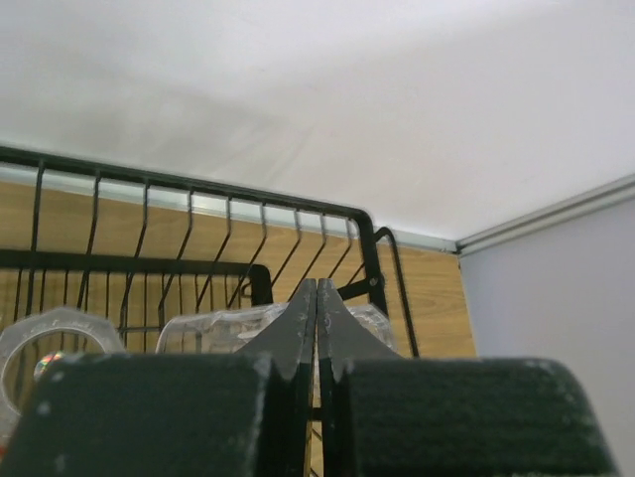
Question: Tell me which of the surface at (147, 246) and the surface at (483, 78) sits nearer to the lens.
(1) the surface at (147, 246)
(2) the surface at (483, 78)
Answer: 2

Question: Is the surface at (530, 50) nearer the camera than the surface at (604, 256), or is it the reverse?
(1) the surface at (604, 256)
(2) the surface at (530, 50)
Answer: 2

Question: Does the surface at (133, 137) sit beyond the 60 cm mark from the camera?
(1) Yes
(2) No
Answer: 2

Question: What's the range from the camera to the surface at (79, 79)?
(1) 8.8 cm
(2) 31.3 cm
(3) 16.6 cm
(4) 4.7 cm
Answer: 2

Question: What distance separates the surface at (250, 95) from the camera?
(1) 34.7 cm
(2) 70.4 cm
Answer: 1

